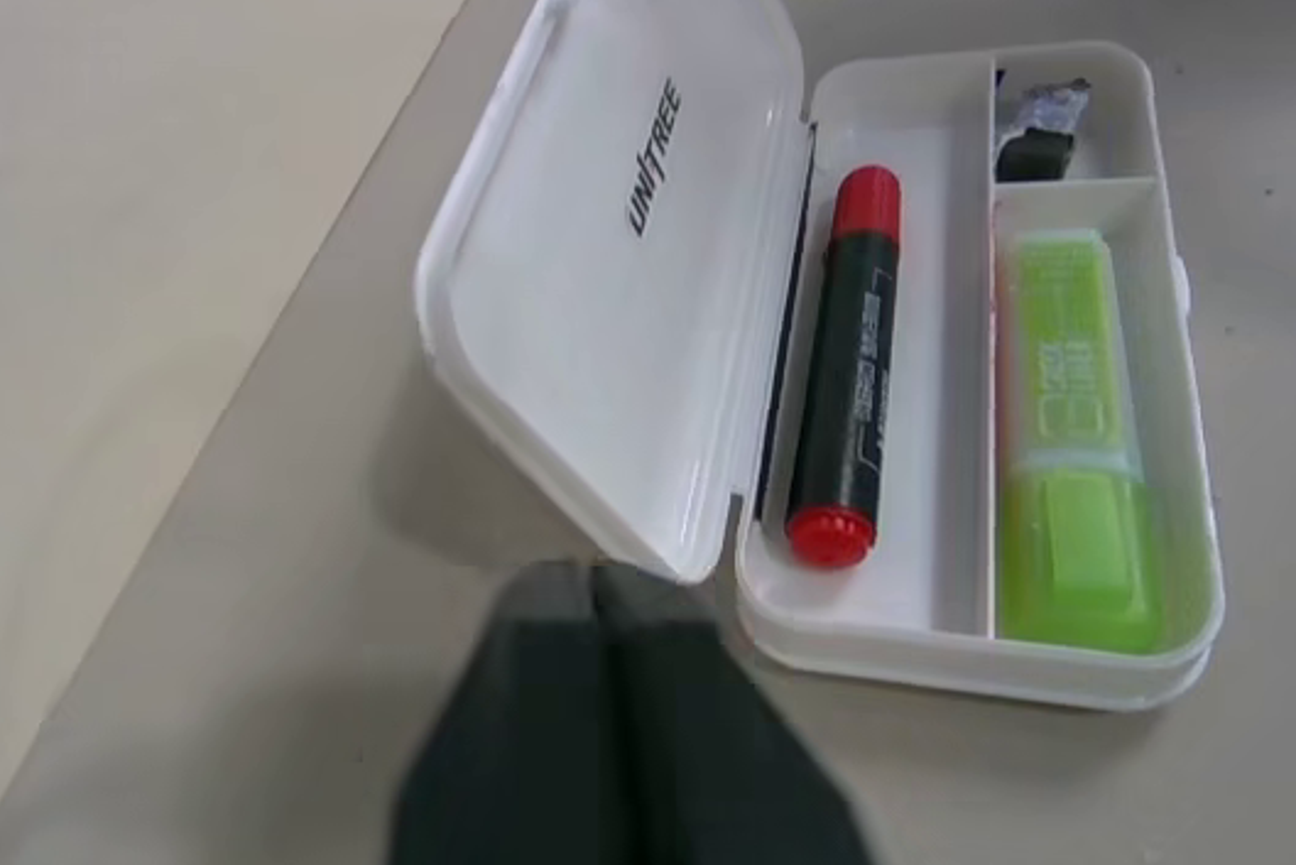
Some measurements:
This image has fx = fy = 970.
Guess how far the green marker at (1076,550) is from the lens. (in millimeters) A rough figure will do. 184 mm
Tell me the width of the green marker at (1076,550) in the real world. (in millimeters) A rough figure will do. 26 mm
